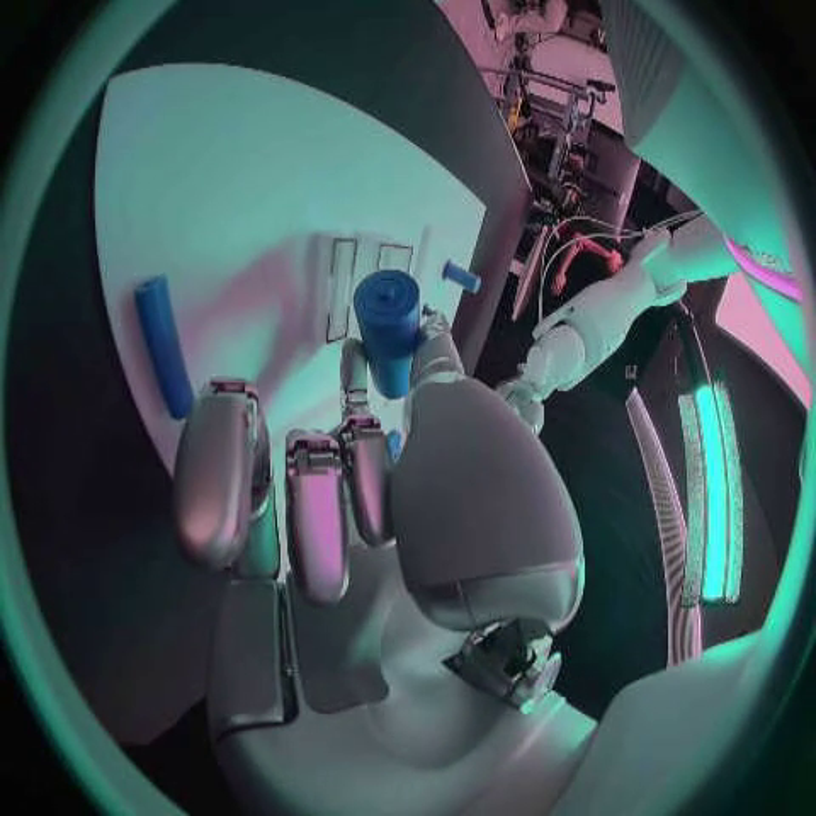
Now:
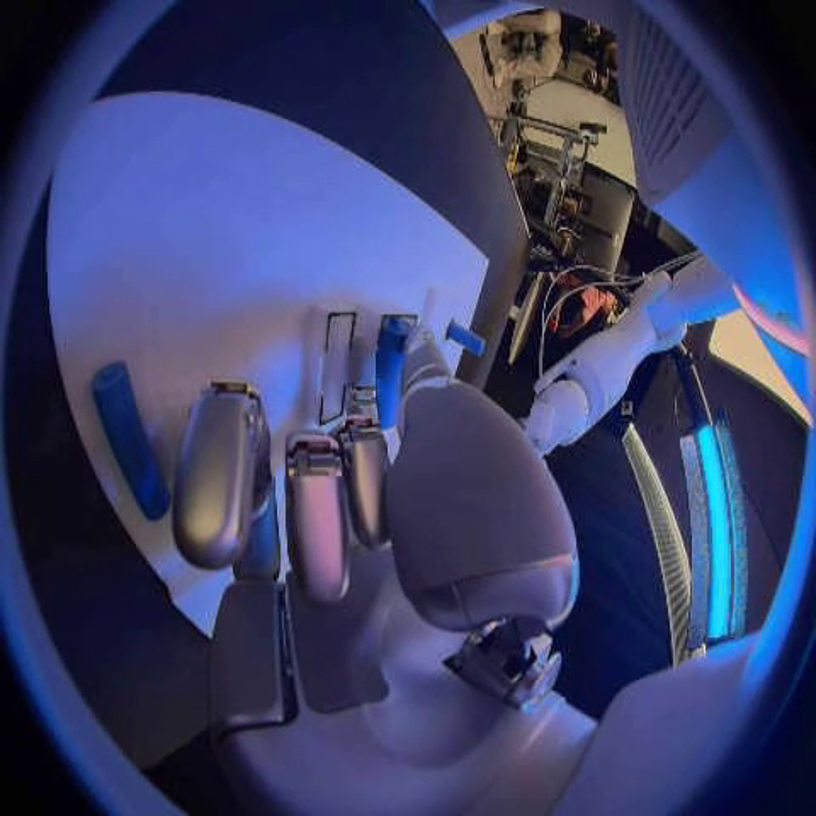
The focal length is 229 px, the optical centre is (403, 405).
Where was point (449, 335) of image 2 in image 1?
[447, 274]
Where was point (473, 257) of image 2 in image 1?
[471, 203]
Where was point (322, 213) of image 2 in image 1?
[327, 156]
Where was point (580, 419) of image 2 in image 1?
[577, 365]
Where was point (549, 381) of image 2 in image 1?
[548, 327]
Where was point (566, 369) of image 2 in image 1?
[565, 316]
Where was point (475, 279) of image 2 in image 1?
[473, 225]
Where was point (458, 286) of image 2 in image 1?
[454, 228]
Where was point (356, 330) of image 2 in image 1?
[357, 258]
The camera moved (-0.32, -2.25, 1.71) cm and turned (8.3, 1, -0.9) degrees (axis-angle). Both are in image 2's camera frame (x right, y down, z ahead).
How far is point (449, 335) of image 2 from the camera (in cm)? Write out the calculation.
Match in image 1: (447, 274)
Lens distortion: too large to triangulate
Estimated depth ≈ 25.0 cm
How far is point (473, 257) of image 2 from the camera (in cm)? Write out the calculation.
Match in image 1: (471, 203)
Lens distortion: too large to triangulate
Estimated depth ≈ 25.2 cm
